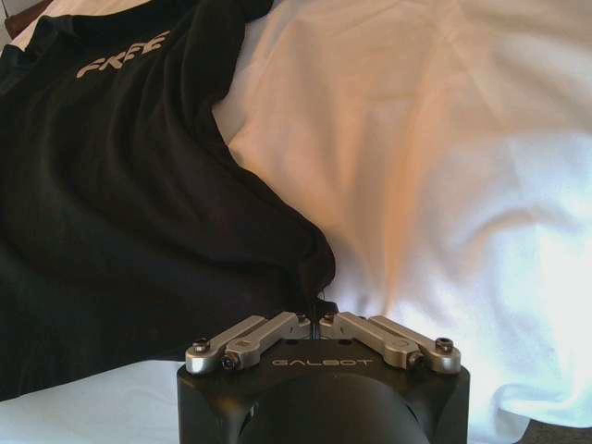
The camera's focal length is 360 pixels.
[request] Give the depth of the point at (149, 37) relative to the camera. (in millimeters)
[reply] 512 mm
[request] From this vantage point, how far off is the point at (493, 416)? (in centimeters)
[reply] 23.9 cm
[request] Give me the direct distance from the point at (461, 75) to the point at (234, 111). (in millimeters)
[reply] 191 mm
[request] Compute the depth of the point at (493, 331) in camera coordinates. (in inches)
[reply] 8.2 in
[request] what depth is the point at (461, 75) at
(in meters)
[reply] 0.235 m
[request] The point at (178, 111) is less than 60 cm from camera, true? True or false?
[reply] true
